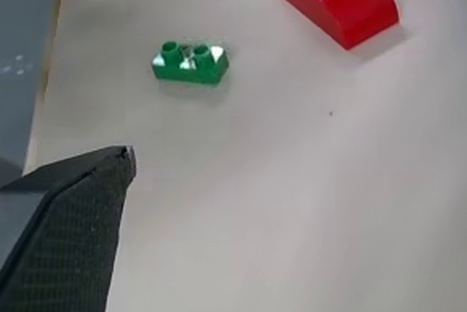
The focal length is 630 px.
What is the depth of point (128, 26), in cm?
32.6
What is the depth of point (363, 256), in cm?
22.0
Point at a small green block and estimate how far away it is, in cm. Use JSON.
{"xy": [200, 64], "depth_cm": 28.5}
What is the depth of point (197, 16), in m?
0.327
